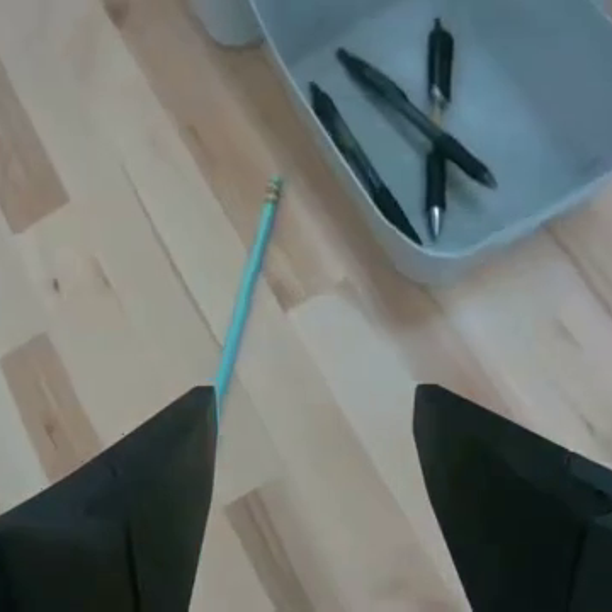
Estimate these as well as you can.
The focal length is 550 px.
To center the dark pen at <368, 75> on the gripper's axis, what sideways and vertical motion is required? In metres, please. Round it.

0.06 metres right, 0.07 metres up.

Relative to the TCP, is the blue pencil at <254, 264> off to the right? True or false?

False.

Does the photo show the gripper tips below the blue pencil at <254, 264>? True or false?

True.

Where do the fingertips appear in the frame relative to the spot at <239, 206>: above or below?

Below.

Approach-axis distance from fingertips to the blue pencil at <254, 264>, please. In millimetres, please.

233 millimetres.

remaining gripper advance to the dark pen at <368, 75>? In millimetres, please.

281 millimetres.

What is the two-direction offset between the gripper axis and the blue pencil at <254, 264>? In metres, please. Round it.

0.02 metres left, 0.04 metres down.

